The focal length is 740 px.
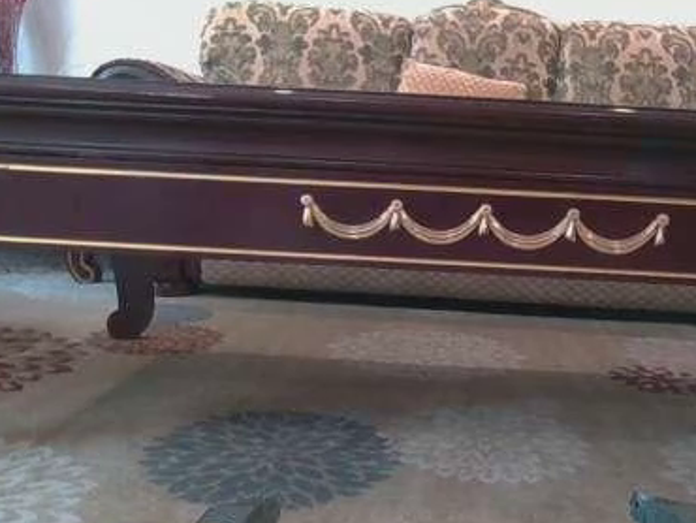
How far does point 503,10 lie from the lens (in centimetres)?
269.4

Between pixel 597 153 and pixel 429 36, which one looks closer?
pixel 597 153

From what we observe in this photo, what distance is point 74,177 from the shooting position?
96.3 centimetres

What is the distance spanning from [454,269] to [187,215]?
13.46 inches

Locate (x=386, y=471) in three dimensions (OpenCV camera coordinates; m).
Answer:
(0.055, 0.300, 1.031)

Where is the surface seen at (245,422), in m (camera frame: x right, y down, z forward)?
(-0.168, 0.266, 1.216)

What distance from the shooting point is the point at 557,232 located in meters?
0.903

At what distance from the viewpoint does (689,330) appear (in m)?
1.987

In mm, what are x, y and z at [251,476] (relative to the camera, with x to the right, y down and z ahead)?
(-133, 297, 1007)

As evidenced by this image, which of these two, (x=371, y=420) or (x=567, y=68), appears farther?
(x=567, y=68)

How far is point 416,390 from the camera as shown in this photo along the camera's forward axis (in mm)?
1407

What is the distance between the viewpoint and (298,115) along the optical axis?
899mm

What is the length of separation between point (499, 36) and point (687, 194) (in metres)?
1.907

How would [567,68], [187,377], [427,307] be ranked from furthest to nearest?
[567,68] > [427,307] > [187,377]

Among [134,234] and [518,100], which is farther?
[134,234]

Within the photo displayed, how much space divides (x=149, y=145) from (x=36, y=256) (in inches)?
82.11

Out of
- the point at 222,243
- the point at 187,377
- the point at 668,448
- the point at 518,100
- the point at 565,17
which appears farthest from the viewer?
the point at 565,17

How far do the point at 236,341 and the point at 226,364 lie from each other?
18.2cm

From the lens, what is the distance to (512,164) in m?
0.893

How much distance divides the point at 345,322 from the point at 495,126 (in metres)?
1.134

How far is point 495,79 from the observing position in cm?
261.8

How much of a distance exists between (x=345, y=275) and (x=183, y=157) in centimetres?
123.9

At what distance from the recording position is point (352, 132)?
90.5 cm
